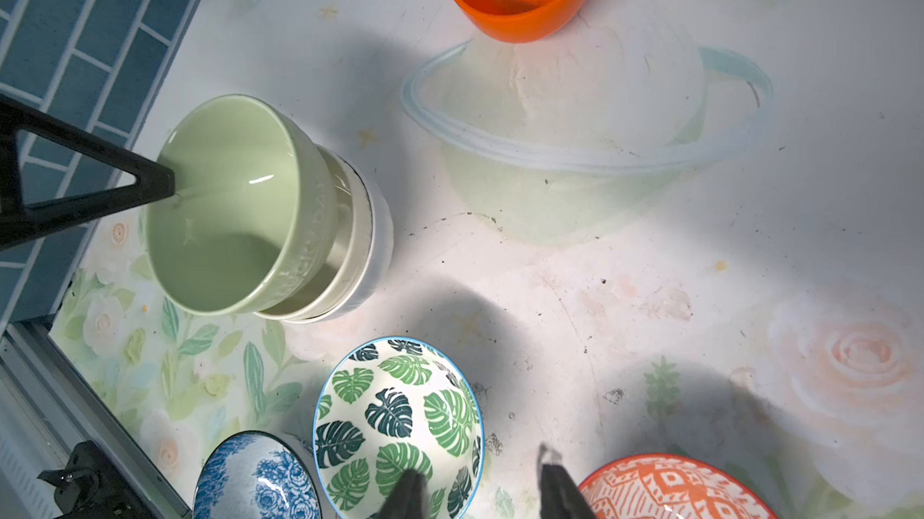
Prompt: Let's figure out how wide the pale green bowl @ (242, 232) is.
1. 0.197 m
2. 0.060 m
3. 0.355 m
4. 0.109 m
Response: 4.

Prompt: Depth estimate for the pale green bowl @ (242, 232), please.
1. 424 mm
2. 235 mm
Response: 2.

